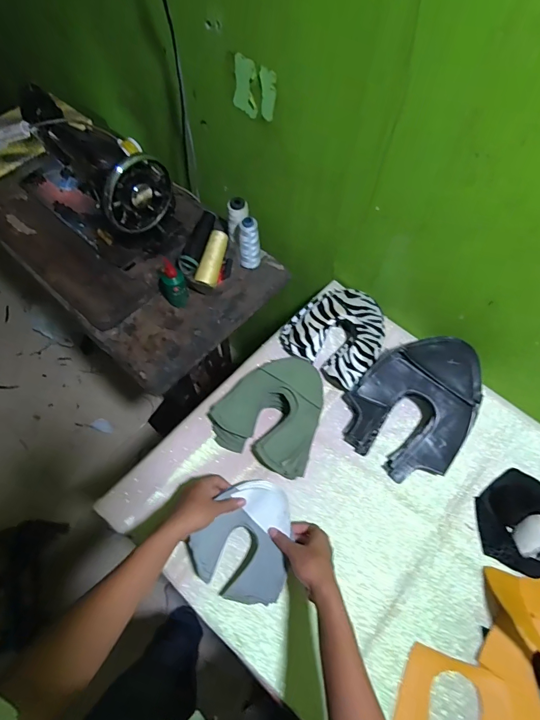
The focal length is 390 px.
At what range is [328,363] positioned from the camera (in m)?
0.725

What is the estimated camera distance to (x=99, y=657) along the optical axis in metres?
0.365

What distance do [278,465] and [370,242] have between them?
1.372 ft

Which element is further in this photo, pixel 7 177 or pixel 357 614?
pixel 7 177

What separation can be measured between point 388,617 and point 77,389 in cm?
136.4

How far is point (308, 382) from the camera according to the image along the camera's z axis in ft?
2.175

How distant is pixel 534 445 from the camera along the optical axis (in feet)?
2.223

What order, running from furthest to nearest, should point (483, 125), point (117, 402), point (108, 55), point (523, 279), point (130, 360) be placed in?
point (117, 402) → point (108, 55) → point (130, 360) → point (523, 279) → point (483, 125)

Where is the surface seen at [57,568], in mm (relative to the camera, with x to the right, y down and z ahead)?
(-698, 688, 1254)

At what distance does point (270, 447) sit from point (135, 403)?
3.290 feet

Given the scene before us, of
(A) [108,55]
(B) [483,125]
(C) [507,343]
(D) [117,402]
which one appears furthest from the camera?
(D) [117,402]

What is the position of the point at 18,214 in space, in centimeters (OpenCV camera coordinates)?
(-58.1, -33.5, 91.6)

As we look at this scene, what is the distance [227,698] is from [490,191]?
4.386 feet

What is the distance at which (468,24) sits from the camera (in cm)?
41.8

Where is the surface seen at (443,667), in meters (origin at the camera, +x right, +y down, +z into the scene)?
(0.243, 0.433, 0.536)

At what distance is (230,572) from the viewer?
0.585 metres

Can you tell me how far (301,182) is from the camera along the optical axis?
0.731 m

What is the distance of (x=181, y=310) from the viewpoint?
0.815m

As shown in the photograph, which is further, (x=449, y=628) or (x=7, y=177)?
(x=7, y=177)

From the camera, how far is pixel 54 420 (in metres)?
1.484

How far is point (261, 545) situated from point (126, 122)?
3.523ft

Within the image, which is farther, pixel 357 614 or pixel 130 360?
pixel 130 360

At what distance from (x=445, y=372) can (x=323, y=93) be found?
17.98 inches
